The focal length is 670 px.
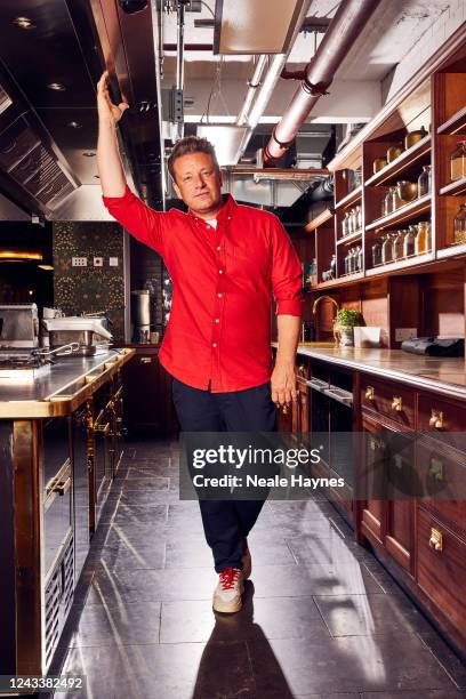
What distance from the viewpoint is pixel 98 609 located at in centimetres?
260

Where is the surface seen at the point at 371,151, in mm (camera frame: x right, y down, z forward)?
(935, -1335, 4539)

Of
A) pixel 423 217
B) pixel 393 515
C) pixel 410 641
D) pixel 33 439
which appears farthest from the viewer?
pixel 423 217

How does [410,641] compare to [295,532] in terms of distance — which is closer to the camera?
[410,641]

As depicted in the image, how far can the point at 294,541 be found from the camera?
11.2ft

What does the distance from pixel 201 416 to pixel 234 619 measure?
761 millimetres

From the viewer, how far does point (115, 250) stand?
7.34 m

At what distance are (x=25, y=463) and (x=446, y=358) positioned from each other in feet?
7.41

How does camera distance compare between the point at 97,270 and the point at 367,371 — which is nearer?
the point at 367,371

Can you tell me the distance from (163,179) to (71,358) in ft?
7.19

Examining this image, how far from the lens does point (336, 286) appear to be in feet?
19.1

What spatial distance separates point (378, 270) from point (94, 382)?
7.46ft

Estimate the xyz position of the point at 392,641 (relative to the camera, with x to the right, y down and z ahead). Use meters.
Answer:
(0.54, 0.99, 2.30)

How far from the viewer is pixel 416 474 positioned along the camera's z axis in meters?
2.54

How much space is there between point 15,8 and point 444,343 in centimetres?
248

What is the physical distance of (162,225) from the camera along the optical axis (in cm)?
256

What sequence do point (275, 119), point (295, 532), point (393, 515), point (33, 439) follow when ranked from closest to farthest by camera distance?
point (33, 439)
point (393, 515)
point (295, 532)
point (275, 119)

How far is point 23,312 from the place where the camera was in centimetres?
372

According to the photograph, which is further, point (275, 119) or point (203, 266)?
point (275, 119)

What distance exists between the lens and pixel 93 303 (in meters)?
7.34

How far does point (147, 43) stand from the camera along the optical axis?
2.85 m

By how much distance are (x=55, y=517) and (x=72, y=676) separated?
487mm

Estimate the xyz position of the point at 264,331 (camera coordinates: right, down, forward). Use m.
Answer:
(0.12, -0.07, 2.62)
